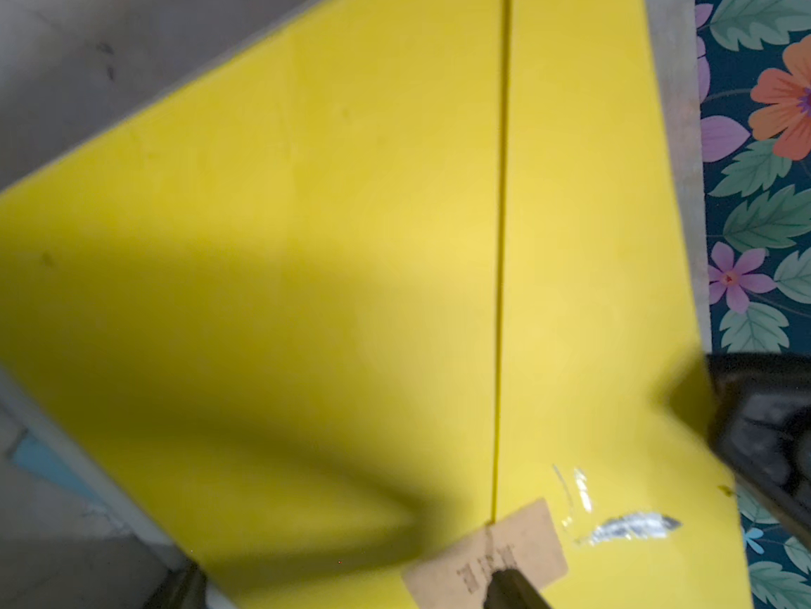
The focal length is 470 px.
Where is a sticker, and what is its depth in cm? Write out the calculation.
Pixel: (520, 543)
Edge pixels: (418, 607), (557, 535)
Size in pixels = sqrt((557 - 418)^2 + (607 - 535)^2) = 157 px
Actual size ≈ 3.6 cm
Distance from the camera = focal length * actual size / size in pixels = 470 * 3.6 / 157 = 10.8 cm
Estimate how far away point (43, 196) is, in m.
0.068
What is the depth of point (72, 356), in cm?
7.6
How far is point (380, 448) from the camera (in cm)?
9.2
